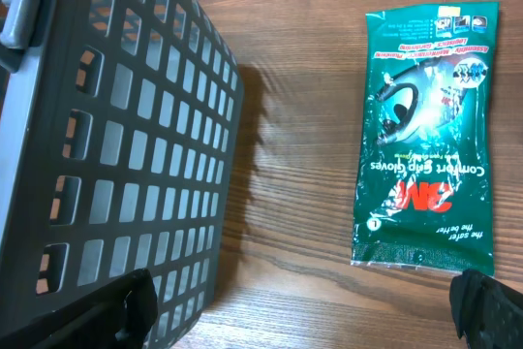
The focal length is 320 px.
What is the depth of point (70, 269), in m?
0.170
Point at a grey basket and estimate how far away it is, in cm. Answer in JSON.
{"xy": [123, 102], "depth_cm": 19.7}
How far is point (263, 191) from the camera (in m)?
0.393
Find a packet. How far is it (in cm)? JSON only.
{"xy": [424, 187], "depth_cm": 33.1}
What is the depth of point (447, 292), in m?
0.329
